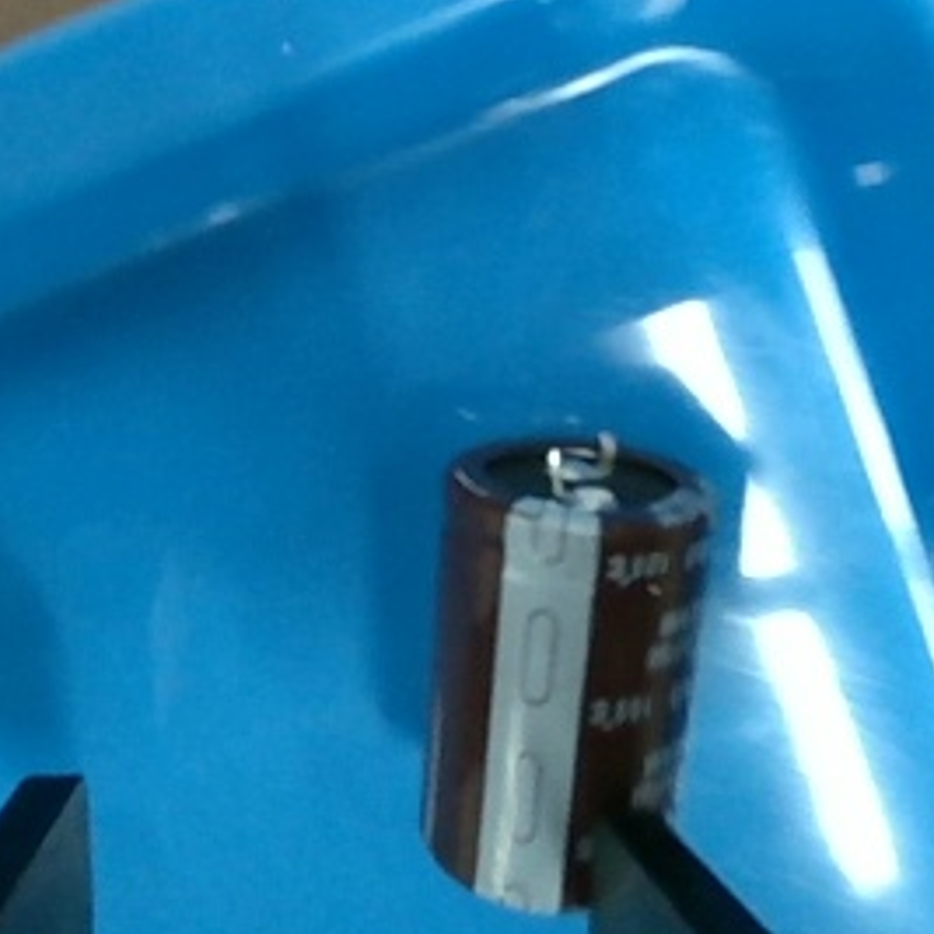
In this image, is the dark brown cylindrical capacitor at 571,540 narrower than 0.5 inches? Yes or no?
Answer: no
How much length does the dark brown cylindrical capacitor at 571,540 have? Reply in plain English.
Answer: around 2.0 inches
